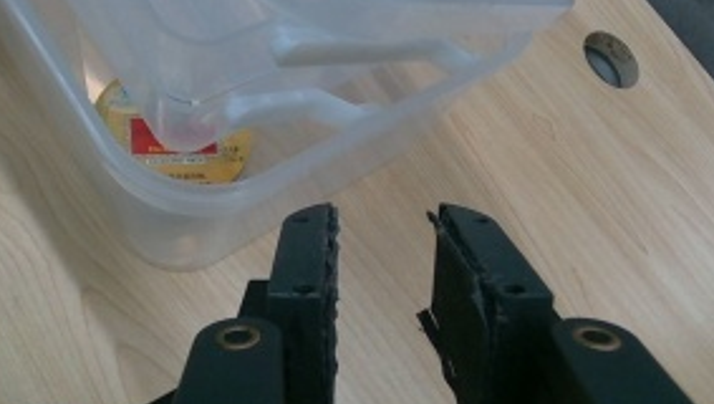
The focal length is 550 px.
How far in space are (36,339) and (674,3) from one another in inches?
69.71

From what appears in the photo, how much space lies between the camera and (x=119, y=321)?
8.98 inches

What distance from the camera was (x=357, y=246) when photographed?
28.1 cm

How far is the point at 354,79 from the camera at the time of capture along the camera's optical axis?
12.65 inches

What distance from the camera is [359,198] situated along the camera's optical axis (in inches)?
11.49

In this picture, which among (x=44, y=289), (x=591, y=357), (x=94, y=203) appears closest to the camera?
(x=591, y=357)

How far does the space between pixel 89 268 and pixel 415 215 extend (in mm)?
163

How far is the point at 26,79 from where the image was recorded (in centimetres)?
25.2

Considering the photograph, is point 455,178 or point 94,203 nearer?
point 94,203

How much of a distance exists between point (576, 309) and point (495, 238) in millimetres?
248

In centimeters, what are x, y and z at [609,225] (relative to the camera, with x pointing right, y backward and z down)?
(15.7, -34.6, 1.5)

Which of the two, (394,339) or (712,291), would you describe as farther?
(712,291)

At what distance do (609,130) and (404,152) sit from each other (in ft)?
0.525

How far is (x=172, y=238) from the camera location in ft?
0.786

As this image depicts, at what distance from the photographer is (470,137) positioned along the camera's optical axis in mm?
334

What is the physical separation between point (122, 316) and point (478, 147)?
8.54 inches

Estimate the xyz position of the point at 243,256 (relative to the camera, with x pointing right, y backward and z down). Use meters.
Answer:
(-0.054, -0.259, 0.026)

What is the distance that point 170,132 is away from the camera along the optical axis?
0.211 m

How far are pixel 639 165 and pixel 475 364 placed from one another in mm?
345

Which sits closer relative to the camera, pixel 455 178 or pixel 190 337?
pixel 190 337

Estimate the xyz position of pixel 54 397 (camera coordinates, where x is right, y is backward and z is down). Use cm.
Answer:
(-11.9, -20.9, 7.7)

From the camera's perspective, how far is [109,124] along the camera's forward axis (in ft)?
0.760

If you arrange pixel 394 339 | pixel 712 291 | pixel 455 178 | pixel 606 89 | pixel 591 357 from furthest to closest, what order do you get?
pixel 606 89 → pixel 712 291 → pixel 455 178 → pixel 394 339 → pixel 591 357
